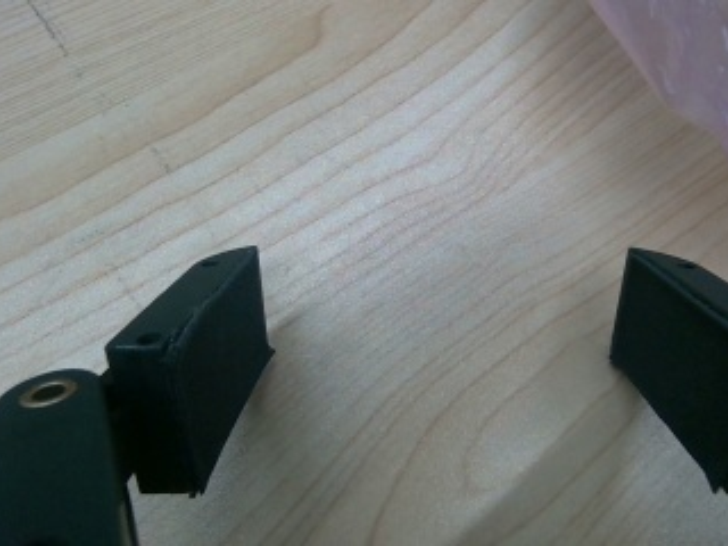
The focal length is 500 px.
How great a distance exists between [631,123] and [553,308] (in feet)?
0.197

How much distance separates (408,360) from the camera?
4.04 inches

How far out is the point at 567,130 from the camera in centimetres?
12.6

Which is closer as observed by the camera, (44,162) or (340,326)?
(340,326)

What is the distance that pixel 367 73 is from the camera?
0.140 m

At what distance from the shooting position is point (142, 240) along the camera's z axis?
12.0 cm

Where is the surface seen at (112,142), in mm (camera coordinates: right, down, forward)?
(-65, -34, 134)

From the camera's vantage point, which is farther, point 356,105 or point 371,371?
point 356,105

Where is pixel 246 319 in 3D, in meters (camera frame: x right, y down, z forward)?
(-0.019, 0.008, 0.084)

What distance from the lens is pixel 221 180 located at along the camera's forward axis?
12.6cm

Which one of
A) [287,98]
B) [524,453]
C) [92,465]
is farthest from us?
[287,98]

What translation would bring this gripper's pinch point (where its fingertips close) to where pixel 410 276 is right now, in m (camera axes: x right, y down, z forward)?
(-0.008, -0.001, 0.000)

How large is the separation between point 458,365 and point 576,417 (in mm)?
26

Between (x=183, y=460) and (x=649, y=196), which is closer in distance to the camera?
(x=183, y=460)

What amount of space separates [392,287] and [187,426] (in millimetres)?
55

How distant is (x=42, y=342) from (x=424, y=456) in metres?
0.084

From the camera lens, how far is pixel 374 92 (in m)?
0.137

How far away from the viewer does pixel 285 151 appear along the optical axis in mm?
129

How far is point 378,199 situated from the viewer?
121 millimetres

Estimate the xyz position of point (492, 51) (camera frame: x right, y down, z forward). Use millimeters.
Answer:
(38, -65, 142)

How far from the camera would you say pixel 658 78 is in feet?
0.436

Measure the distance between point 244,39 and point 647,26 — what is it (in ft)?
0.396

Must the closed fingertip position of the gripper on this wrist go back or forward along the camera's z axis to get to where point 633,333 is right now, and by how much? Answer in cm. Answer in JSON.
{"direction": "back", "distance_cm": 2.9}

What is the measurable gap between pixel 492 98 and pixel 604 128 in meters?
0.031

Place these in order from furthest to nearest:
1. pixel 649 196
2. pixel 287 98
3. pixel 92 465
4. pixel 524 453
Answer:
pixel 287 98 → pixel 649 196 → pixel 524 453 → pixel 92 465

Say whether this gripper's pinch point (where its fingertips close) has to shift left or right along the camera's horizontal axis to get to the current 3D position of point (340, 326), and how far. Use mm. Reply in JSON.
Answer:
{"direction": "left", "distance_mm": 24}

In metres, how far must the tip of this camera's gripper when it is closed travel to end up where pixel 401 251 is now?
0.013
